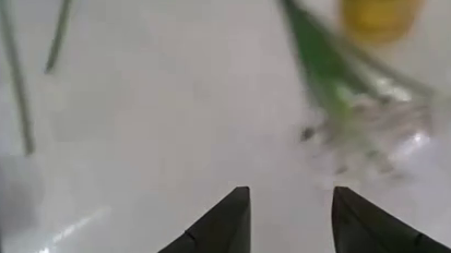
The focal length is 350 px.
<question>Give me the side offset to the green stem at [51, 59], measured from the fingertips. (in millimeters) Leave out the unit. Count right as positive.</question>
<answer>-230</answer>
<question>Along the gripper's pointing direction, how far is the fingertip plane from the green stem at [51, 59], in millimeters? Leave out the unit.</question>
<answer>279</answer>
